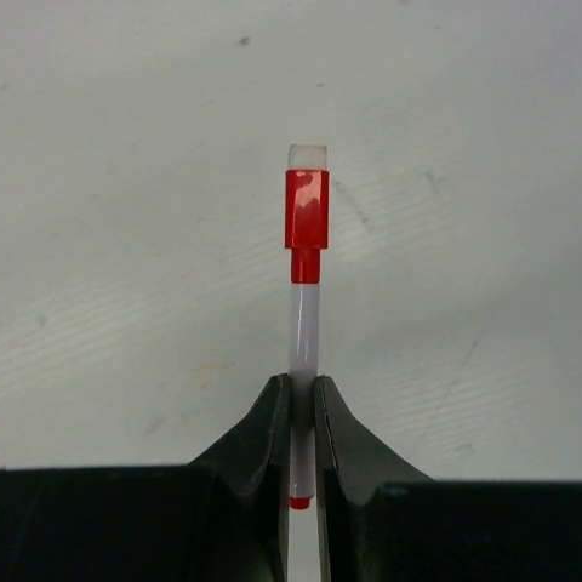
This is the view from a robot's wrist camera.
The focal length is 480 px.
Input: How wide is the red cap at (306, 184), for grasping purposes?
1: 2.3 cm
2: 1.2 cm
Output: 2
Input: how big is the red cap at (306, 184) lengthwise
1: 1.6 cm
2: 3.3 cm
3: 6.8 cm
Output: 2
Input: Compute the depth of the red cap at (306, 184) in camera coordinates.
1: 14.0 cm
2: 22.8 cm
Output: 1
